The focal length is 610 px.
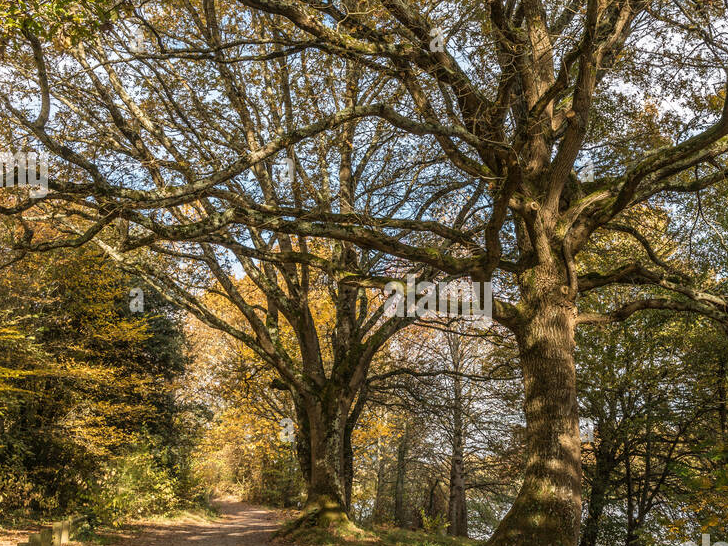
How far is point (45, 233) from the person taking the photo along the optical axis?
20094 millimetres

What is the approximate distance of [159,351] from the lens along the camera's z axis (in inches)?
823

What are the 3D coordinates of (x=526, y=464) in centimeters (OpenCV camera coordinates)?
(236, 278, 839)

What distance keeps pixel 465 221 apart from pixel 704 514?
8014mm

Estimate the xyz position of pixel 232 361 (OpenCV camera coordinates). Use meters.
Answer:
(-5.22, 3.71, 25.45)

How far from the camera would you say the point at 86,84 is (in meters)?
13.6

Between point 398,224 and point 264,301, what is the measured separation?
17930 mm

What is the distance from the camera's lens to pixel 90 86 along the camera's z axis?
13563mm

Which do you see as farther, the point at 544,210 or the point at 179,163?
the point at 179,163

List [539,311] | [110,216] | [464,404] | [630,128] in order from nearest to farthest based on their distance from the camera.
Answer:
[110,216]
[539,311]
[630,128]
[464,404]

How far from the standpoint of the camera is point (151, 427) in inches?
841

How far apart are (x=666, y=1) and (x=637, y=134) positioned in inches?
123

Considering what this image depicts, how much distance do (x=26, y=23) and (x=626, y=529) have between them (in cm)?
1508

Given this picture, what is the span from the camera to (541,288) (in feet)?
29.0

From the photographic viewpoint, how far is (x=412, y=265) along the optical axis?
12.6m

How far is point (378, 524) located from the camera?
19.1 metres

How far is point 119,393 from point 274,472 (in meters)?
10.8

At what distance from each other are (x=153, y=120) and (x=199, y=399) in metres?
16.4

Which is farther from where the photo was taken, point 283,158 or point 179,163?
point 283,158

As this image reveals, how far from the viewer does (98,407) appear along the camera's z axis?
16330mm

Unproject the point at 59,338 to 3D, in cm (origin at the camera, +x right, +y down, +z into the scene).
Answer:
(-802, 186, 1739)

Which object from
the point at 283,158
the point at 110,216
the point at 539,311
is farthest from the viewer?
the point at 283,158

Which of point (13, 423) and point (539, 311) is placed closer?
point (539, 311)
